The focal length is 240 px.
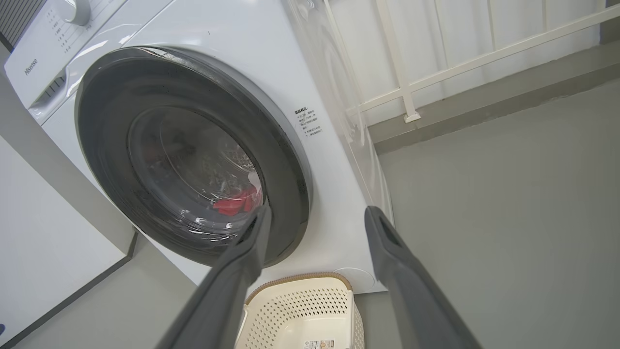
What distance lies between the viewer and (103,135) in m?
0.442

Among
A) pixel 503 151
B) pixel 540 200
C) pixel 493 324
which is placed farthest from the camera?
pixel 503 151

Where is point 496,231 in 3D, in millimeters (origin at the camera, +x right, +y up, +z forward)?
(496, -99, 614)

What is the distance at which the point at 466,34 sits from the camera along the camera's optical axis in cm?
105.8

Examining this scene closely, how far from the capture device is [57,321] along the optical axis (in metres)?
1.433

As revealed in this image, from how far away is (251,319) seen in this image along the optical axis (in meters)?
0.597

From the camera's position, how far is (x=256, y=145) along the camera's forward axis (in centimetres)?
37.9

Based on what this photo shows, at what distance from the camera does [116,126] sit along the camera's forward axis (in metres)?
0.436

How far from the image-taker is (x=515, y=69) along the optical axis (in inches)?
44.41

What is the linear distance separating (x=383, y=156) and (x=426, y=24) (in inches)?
25.16

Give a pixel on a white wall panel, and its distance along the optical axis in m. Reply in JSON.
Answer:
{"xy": [43, 232], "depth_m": 1.439}

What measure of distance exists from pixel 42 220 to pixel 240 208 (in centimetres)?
171.9

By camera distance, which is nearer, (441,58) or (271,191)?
(271,191)

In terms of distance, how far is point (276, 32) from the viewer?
315 mm

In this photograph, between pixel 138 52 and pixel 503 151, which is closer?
pixel 138 52

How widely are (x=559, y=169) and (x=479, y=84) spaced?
0.740 metres

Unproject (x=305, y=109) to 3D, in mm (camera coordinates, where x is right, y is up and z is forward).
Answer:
(-6, 131, 369)

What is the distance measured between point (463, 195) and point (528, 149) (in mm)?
307
